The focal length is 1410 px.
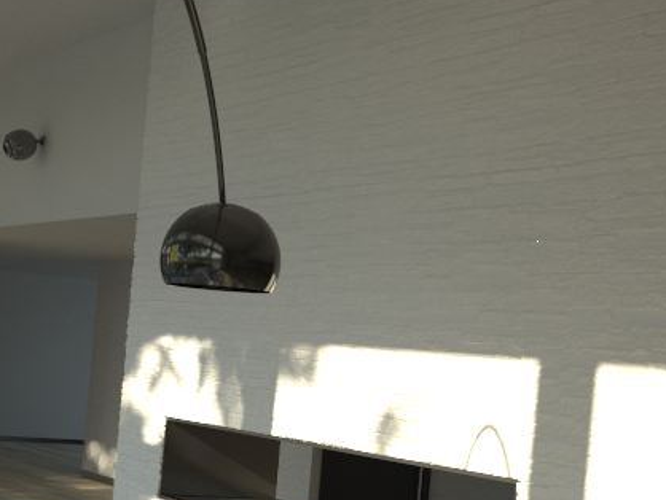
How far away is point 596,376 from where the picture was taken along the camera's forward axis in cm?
455

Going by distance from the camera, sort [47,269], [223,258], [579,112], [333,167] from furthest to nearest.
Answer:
1. [47,269]
2. [333,167]
3. [579,112]
4. [223,258]

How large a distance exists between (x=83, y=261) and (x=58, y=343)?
3474 mm

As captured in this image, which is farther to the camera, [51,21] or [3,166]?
[3,166]

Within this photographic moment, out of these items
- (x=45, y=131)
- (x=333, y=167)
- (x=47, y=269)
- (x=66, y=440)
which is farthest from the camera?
(x=66, y=440)

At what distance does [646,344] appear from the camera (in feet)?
14.4

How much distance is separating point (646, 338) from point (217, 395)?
259 centimetres

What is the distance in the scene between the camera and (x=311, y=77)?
6144 millimetres

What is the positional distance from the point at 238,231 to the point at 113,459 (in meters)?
9.19

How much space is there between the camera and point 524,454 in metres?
4.76

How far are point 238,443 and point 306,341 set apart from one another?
4.58ft

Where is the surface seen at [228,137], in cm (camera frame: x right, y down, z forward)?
(-49, -53, 670)

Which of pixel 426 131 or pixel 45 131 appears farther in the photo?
pixel 45 131

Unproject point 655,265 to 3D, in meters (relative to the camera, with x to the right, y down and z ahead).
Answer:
(0.96, 0.05, 4.41)

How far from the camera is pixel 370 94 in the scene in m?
5.77

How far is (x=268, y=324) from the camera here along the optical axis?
6.20m

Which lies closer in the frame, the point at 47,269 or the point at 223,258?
the point at 223,258

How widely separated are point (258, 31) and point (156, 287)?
1423 mm

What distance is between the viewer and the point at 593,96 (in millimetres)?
4720

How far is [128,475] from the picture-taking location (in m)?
7.18

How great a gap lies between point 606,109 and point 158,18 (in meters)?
3.39

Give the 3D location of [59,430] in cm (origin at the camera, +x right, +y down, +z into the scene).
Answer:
(-318, 210, 1618)

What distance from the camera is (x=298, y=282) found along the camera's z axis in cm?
604
